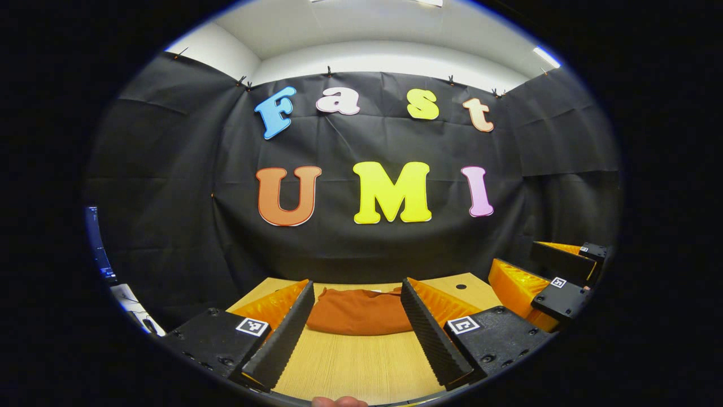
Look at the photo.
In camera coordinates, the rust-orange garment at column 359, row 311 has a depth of 17.0 in.
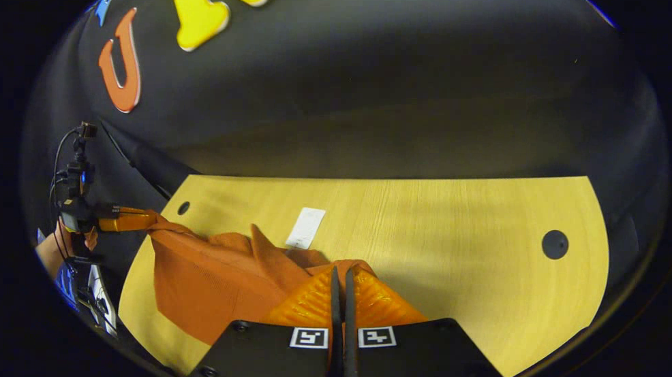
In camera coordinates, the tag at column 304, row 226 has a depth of 14.7 in.
